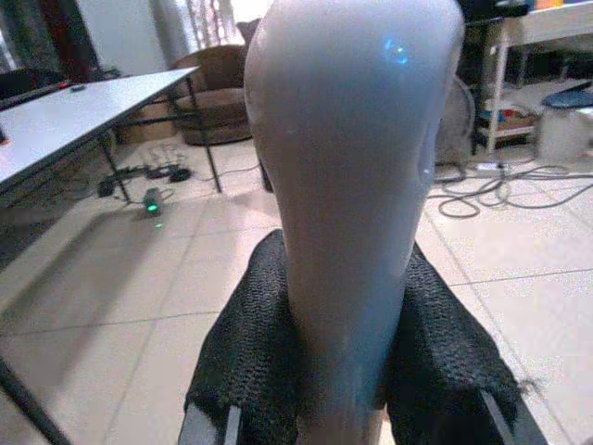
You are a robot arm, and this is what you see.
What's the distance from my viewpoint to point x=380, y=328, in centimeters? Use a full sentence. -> The depth of point x=380, y=328 is 6.0 cm.
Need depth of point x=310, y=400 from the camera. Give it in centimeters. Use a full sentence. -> Point x=310, y=400 lies at roughly 6.9 cm from the camera.
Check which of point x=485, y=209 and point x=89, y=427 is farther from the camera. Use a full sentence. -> Between point x=485, y=209 and point x=89, y=427, the object deeper in the scene is point x=485, y=209.
